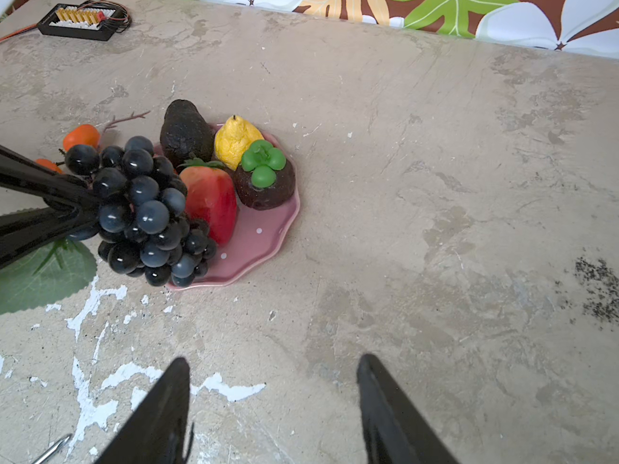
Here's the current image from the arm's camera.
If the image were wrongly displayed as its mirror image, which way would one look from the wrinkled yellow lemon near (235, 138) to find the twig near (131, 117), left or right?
right
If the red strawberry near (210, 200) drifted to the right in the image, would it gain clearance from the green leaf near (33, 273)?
yes
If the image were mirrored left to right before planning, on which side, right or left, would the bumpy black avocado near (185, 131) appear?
right
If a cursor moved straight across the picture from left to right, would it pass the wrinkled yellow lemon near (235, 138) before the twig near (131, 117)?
no
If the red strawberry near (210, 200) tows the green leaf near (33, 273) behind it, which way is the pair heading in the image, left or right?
right
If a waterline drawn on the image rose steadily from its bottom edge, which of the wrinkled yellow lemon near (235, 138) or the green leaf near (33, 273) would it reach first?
the green leaf
